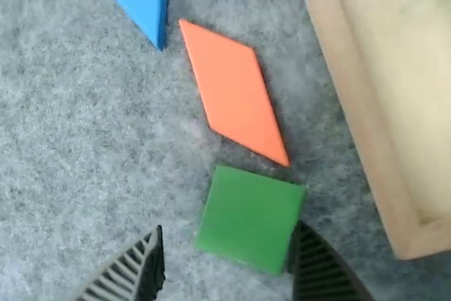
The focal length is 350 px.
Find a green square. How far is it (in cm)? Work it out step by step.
Pixel: (250, 219)
Opposite edges: (241, 262), (264, 176)
Apparent size = sqrt((264 - 241)^2 + (262 - 176)^2) = 89 px
Physical size: about 3.5 cm
Depth = focal length * physical size / apparent size = 350 * 3.5 / 89 = 13.8 cm
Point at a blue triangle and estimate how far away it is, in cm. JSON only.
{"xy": [147, 16], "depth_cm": 15.1}
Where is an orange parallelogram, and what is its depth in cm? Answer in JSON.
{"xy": [235, 89], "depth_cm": 14.0}
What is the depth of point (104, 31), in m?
0.165
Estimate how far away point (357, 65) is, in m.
0.128
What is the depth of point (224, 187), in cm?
14.0
